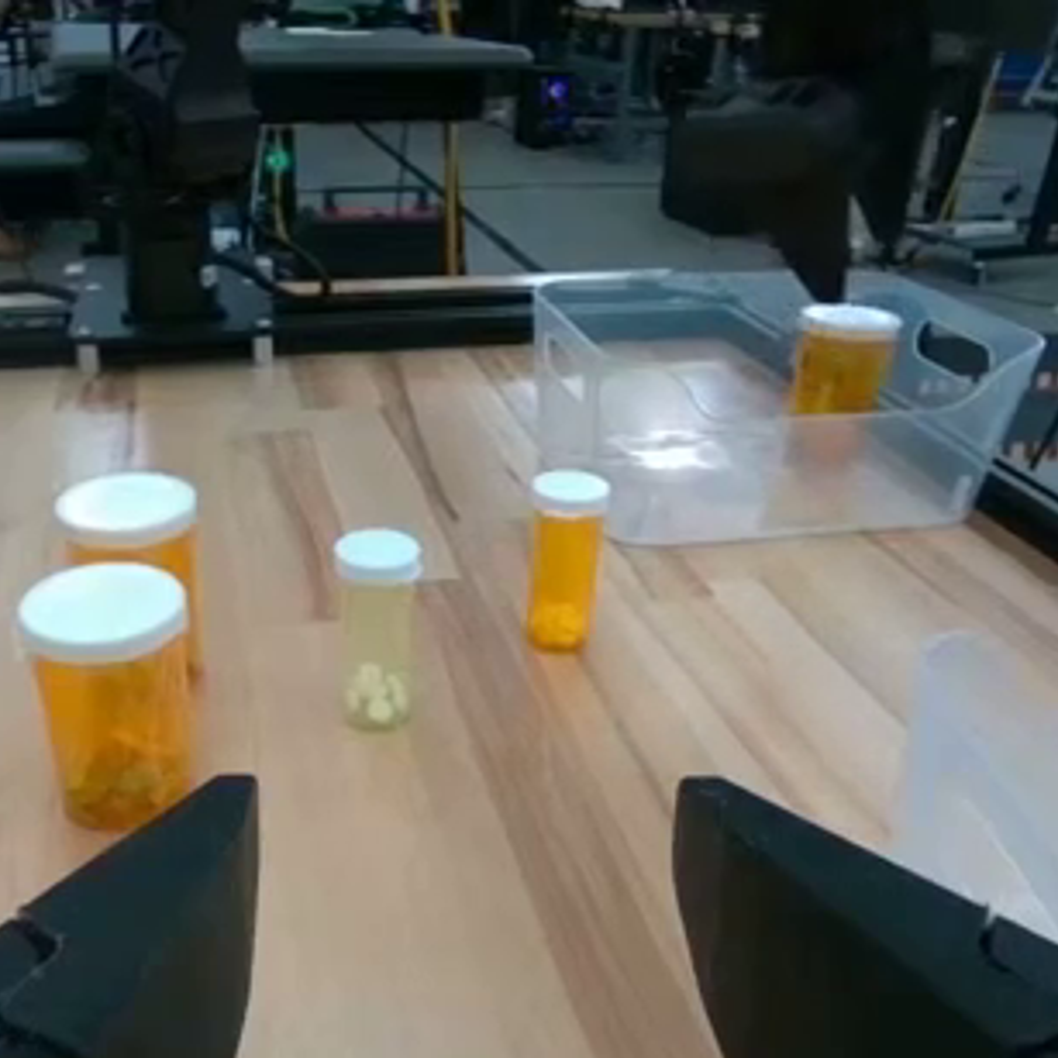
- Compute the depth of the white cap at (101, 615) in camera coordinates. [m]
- Close to 0.304 meters.
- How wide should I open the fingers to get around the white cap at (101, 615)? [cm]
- Roughly 4.5 centimeters.
